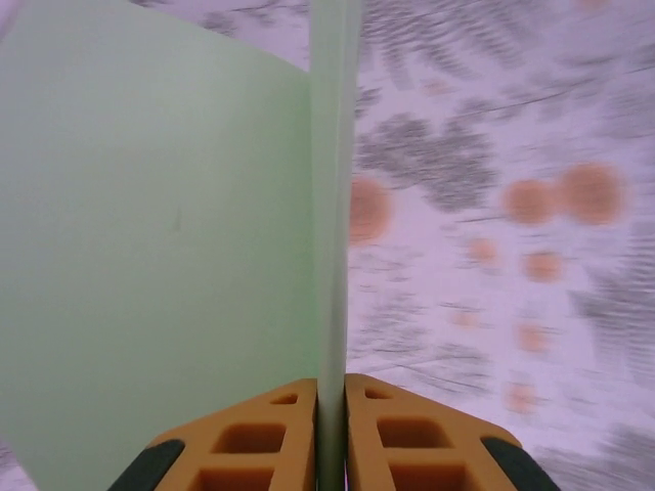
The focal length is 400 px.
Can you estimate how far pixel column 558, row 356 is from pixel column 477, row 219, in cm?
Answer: 9.3 cm
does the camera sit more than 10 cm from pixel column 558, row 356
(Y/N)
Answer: Y
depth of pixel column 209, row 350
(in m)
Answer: 0.139 m
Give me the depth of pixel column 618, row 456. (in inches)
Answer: 9.0 in
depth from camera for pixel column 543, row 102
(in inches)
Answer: 10.1 in
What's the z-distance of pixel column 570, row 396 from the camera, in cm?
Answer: 23.2 cm
